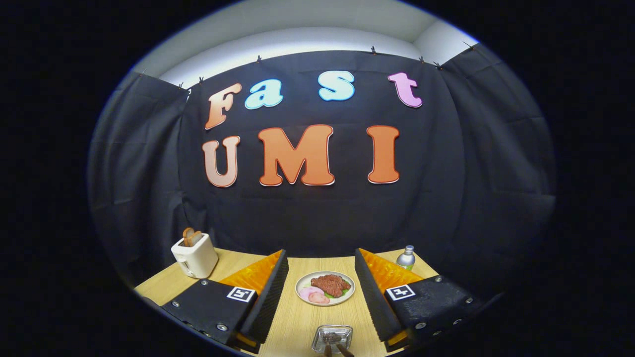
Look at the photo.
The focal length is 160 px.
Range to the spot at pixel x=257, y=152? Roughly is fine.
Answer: 72 cm
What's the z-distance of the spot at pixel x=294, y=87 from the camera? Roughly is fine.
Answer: 68 cm
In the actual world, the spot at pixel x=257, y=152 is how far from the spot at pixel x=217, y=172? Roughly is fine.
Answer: 30 cm
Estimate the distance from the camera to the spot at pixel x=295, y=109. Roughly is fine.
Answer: 69 cm
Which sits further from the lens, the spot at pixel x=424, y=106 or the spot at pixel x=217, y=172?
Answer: The spot at pixel x=217, y=172
